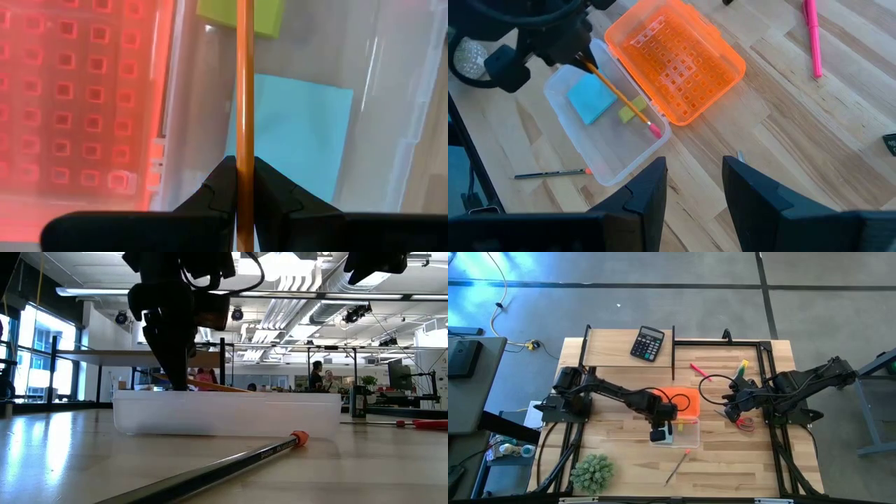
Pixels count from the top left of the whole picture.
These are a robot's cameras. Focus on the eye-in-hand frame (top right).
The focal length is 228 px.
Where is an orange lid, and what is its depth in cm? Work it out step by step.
Position in the image: (675, 60)
Edges: (638, 84), (710, 22)
Size in the image = √((710 − 638)² + (84 − 22)²) = 95 px
Actual size ≈ 15.5 cm
Distance = focal length × actual size / size in the image = 228 × 15.5 / 95 = 37.2 cm
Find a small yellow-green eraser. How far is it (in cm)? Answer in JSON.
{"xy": [629, 113], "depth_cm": 37.0}
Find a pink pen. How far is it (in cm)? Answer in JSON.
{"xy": [812, 36], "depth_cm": 32.6}
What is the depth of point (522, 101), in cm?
43.4
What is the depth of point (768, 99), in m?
0.329
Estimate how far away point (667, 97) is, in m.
0.363
